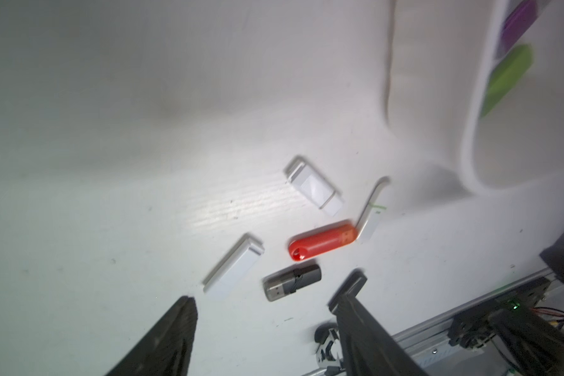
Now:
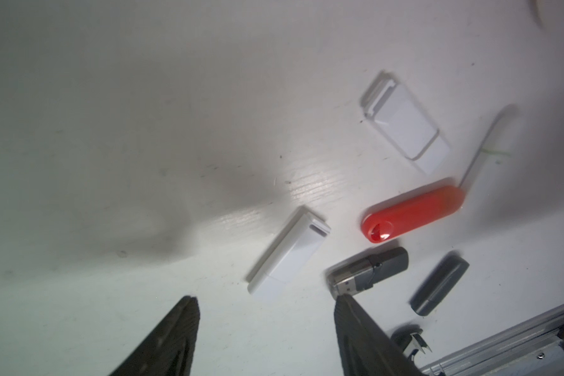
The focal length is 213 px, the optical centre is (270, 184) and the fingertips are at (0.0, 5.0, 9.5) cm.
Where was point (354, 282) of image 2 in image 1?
[282, 288]
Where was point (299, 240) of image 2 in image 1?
[241, 257]
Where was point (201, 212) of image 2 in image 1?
[173, 235]
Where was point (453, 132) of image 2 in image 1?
[345, 192]
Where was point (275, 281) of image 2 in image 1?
[224, 285]
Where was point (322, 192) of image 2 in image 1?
[259, 224]
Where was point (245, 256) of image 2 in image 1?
[202, 266]
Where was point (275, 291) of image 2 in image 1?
[224, 292]
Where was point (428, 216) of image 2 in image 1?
[334, 244]
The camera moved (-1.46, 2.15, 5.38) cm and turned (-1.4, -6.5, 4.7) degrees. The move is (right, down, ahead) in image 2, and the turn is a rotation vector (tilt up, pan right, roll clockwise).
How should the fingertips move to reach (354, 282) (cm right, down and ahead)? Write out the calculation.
Match in image 1: (282, 288)
Lens distortion: small
Corrected for the turn = (282, 288) rotated by (1.4, 6.5, -4.7) degrees = (315, 281)
Parallax in x = 315 − 354 = -39 px
Pixels from centre = 315 − 270 = 45 px
Depth = (focal length × move right − pixels from centre × move ahead) ÷ parallax = (213 × (-1.46) − 45 × 5.38) ÷ (-39) = (-310.98 − 242.1) ÷ (-39) = -553.08 ÷ (-39) = 14.2 cm
Right of the camera ≈ 5.6 cm
Down from the camera ≈ 6.1 cm
Offset = (right, down, depth) − fingertips = (5.6, 6.1, 14.2) − (0.0, 5.0, 9.5) = (5.6, 1.1, 4.7) cm
Between the fingers? no
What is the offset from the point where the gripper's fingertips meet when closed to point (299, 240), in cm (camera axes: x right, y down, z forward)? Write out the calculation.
Match in image 1: (241, 257)
Lens distortion: small
Corrected for the turn = (241, 257) rotated by (1.4, 6.5, -4.7) degrees = (271, 252)
Parallax in x = 271 − 299 = -28 px
Pixels from centre = 271 − 270 = 1 px
Depth = (focal length × move right − pixels from centre × move ahead) ÷ parallax = (213 × (-1.46) − 1 × 5.38) ÷ (-28) = (-310.98 − 5.38) ÷ (-28) = -316.36 ÷ (-28) = 11.3 cm
Right of the camera ≈ 1.5 cm
Down from the camera ≈ 2.8 cm
Offset = (right, down, depth) − fingertips = (1.5, 2.8, 11.3) − (0.0, 5.0, 9.5) = (1.5, -2.2, 1.8) cm
Between the fingers? no
